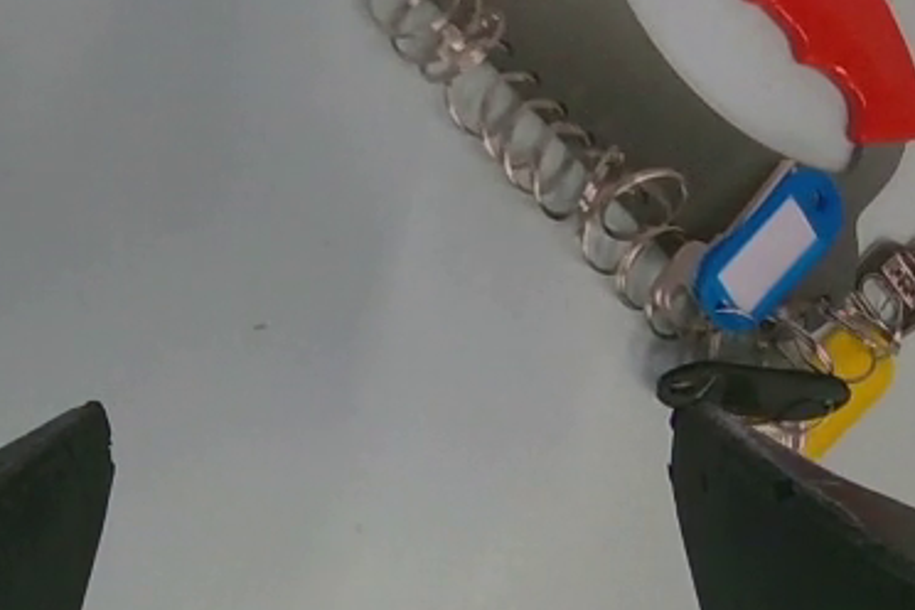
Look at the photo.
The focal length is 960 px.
Left or right: which way must the jaws travel to line up with the silver key near (899,274)?

right

Should the end effector go left or right so it's aligned with the blue tag near (758,261)?

right

How far is the yellow tag near (867,377) from where the fingertips are?

approximately 15.3 centimeters

How far is the blue tag near (758,261) beyond where the jaws currently end, along the gripper axis?

approximately 7.9 centimeters

